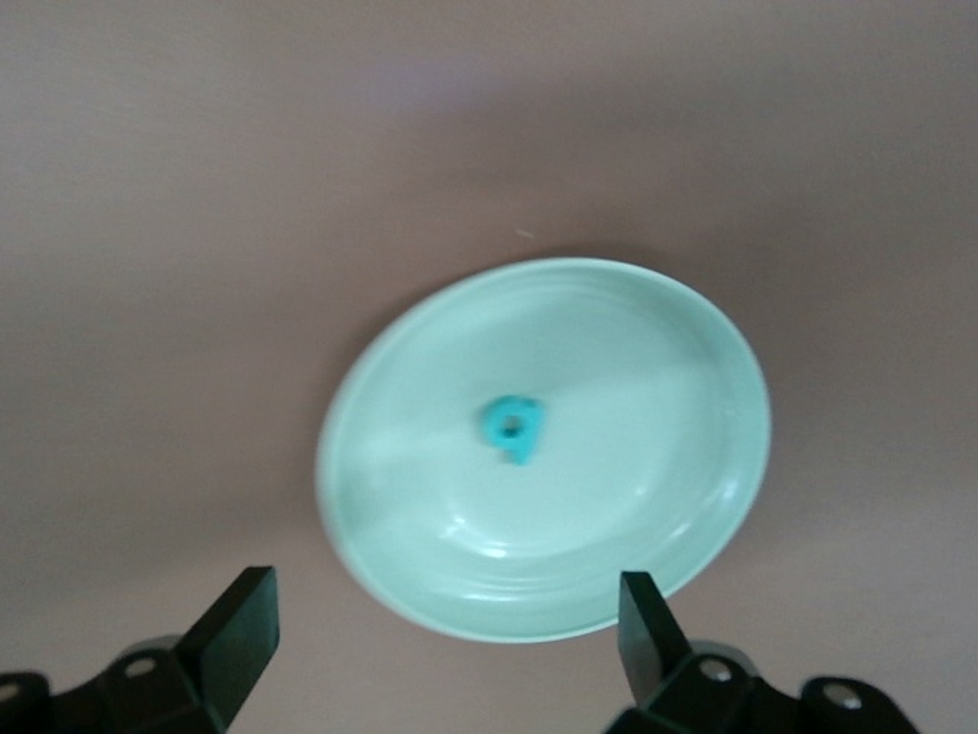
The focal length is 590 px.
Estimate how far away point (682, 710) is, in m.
0.094
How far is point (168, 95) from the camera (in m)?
0.202
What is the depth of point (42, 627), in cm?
29.0
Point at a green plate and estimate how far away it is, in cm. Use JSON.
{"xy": [671, 505], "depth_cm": 29.5}
